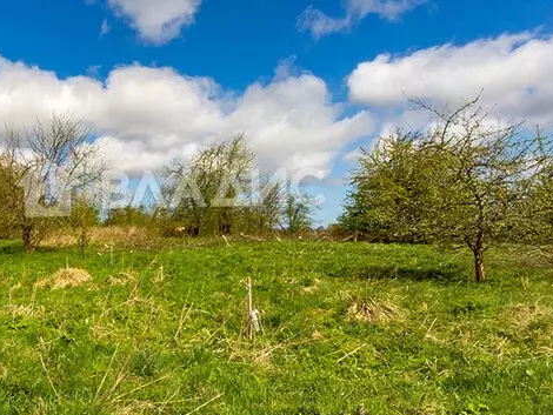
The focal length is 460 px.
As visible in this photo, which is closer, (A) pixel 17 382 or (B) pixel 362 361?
(A) pixel 17 382

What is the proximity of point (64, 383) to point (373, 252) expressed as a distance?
19.0 meters

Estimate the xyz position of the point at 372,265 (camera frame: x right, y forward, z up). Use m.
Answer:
(2.90, 16.94, -1.97)

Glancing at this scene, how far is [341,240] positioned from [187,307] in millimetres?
27666

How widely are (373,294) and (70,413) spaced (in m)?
7.92

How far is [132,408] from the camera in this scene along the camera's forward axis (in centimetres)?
479

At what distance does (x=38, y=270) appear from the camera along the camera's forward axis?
1364 cm

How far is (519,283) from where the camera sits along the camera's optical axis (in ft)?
44.4

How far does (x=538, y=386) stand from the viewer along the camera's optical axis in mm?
6489

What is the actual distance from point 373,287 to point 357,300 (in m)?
2.43

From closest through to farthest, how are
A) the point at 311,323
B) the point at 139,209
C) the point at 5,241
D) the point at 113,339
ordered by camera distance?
the point at 113,339, the point at 311,323, the point at 5,241, the point at 139,209

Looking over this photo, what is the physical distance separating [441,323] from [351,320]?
1.56m

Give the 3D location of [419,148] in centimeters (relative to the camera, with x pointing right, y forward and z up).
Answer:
(395, 1529, 176)

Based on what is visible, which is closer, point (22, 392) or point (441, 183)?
point (22, 392)

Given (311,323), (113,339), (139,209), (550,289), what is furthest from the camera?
(139,209)

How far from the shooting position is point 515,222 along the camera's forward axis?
43.6 feet

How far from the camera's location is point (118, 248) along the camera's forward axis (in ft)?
74.2

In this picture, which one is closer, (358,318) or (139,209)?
(358,318)

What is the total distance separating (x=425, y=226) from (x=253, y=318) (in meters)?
6.95

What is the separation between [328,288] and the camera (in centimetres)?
1205

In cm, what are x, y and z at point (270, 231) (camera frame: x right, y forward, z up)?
(-116, 4109, -209)

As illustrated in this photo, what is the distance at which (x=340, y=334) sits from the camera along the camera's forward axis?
8.24m

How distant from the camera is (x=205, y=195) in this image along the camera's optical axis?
39051 millimetres
